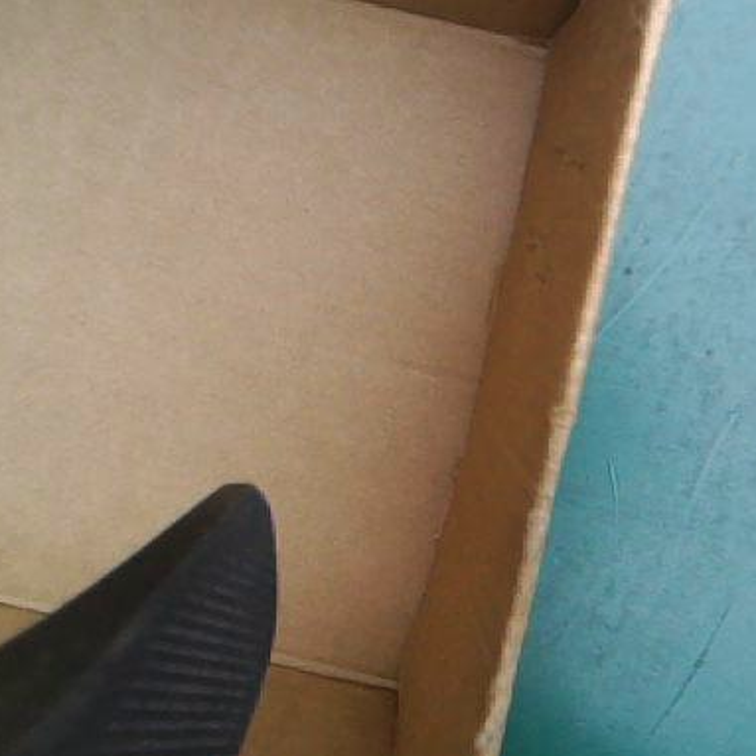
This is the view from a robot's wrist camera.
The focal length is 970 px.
offset from gripper axis to the box near (190,204):
Left by 0.091 m, up by 0.004 m
